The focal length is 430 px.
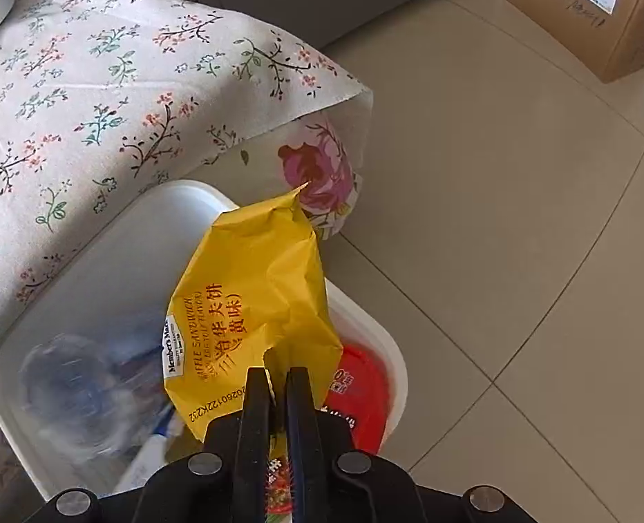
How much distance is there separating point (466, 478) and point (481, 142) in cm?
47.7

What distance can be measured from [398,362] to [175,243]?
0.19 meters

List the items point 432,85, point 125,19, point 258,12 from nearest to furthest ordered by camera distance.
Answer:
point 125,19
point 258,12
point 432,85

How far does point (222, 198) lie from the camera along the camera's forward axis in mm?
271

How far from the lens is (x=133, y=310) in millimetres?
326

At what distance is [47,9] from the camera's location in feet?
1.14

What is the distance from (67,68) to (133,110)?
4.46 inches

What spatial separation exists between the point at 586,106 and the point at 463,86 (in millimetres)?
256

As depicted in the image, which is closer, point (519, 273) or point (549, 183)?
point (519, 273)

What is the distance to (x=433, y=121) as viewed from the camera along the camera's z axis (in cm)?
63.1

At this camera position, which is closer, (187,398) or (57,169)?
(187,398)

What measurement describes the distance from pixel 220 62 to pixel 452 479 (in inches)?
18.68

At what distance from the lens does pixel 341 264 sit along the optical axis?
0.54 metres

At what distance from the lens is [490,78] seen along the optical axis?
674 millimetres

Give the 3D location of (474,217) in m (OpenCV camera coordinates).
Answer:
(0.212, -0.060, 0.561)

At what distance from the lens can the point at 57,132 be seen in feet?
0.81

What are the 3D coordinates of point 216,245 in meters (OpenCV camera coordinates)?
(-0.037, -0.006, 0.147)

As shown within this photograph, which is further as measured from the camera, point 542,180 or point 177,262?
point 542,180

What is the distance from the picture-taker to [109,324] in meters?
0.31

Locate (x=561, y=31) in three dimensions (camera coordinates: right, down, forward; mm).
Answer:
(526, -489, 709)

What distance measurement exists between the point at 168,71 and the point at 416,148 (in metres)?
0.43

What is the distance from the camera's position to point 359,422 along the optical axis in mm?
205

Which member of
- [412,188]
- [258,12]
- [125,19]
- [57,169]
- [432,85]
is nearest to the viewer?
[57,169]
